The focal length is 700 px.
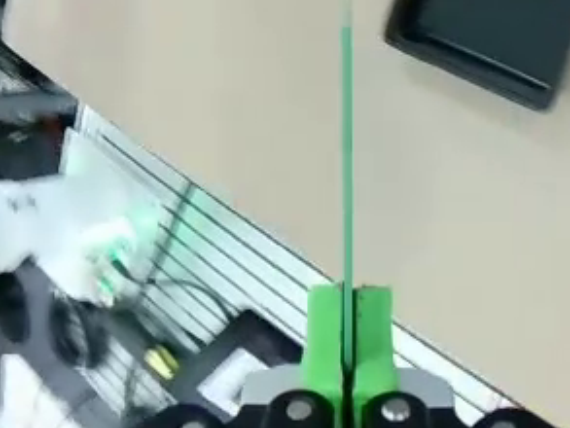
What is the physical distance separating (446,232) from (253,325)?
1.272ft

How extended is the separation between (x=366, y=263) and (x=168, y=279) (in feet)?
1.500

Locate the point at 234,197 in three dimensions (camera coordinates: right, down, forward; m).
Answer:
(-0.048, -0.015, 0.657)

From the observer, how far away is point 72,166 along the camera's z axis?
3.434 ft

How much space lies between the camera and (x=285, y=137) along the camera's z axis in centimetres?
60.4

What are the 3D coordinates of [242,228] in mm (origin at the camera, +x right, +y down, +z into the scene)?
(-53, 18, 853)

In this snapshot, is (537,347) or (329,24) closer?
(537,347)

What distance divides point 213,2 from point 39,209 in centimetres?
41.5

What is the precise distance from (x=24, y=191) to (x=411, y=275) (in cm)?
57.9

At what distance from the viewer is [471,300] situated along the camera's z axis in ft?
1.677

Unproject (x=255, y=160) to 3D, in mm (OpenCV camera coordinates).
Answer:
(-27, -48, 630)

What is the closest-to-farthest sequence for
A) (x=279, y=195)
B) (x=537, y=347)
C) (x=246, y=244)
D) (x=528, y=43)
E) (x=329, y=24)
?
(x=528, y=43) < (x=537, y=347) < (x=329, y=24) < (x=279, y=195) < (x=246, y=244)

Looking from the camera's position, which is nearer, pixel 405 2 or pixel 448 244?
pixel 405 2

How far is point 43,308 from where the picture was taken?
1.169m

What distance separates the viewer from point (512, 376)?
0.498m

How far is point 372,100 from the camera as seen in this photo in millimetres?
540

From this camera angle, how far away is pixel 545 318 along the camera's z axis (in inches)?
18.61

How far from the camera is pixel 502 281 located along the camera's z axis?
1.613 feet

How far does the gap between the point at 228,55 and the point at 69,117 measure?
1906 millimetres

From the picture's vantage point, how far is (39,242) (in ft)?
2.948

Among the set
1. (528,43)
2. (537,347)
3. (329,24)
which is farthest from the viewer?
(329,24)

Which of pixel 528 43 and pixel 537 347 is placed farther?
pixel 537 347

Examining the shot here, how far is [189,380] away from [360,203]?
1.194 ft
